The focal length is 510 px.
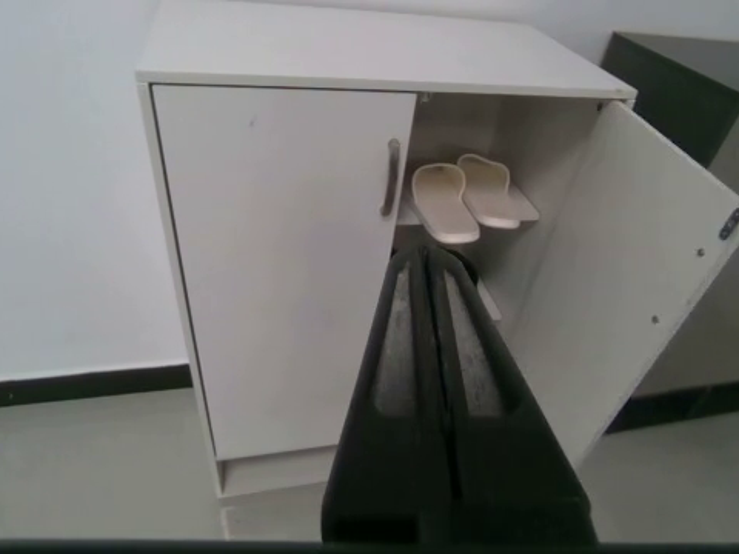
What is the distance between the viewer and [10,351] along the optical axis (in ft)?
2.812

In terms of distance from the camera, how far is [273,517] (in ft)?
2.717

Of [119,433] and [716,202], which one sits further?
[119,433]

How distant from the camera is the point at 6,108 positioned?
62.3cm

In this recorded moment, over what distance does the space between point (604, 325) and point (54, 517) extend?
851 mm

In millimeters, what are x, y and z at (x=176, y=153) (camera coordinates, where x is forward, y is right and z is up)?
(428, -161, 103)

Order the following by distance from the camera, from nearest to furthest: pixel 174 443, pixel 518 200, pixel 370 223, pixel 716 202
pixel 716 202
pixel 370 223
pixel 518 200
pixel 174 443

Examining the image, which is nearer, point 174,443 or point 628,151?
point 628,151

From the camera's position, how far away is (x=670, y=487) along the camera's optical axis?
3.124 feet

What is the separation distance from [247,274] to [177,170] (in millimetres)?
131

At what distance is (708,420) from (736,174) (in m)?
0.697

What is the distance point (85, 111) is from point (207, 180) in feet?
1.018

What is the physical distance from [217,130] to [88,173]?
1.203 ft

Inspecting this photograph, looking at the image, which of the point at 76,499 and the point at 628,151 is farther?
the point at 76,499

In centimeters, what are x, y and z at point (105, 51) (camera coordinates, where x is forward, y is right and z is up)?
(60.5, -31.1, 26.5)

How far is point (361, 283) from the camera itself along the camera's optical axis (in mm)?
580

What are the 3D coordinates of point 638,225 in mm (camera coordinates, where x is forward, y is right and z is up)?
(504, 271, 52)

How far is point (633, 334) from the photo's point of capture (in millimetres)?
526

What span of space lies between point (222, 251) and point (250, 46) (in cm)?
19.0

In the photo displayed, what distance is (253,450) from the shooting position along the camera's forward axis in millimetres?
747

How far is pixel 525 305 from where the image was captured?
0.714 meters

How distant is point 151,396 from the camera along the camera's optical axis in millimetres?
963

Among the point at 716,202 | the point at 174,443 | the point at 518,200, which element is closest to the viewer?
the point at 716,202
